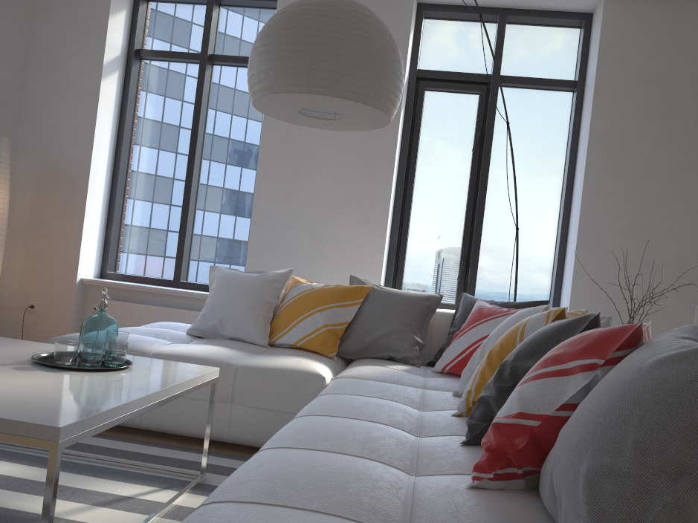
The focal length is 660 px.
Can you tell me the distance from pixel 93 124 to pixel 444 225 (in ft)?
9.16

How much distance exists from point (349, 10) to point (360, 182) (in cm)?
244

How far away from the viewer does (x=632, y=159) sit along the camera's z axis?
14.7 ft

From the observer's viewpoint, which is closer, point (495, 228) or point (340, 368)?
point (340, 368)

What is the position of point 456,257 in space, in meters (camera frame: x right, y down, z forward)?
(0.83, -0.03, 5.08)

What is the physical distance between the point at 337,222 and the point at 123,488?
2750mm

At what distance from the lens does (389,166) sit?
471 centimetres

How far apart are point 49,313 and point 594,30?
15.0 feet

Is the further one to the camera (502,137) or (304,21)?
(502,137)

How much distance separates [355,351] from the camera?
349 centimetres

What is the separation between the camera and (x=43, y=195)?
5053 mm

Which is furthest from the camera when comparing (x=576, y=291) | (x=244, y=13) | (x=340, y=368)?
(x=244, y=13)

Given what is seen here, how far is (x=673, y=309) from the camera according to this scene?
4.42 meters

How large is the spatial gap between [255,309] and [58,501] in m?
1.58

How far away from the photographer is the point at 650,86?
4.50 m

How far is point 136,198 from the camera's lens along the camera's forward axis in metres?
5.45

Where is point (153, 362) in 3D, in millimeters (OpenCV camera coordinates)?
(-740, 381, 2487)

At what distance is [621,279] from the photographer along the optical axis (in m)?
4.48

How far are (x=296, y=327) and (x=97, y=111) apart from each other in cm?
269

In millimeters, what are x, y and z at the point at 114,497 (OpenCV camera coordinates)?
(-799, 803, 2231)

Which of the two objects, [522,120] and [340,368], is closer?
[340,368]

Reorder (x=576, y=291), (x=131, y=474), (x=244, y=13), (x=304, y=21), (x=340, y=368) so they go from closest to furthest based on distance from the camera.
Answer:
(x=304, y=21), (x=131, y=474), (x=340, y=368), (x=576, y=291), (x=244, y=13)

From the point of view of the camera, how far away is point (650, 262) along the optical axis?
4457 mm
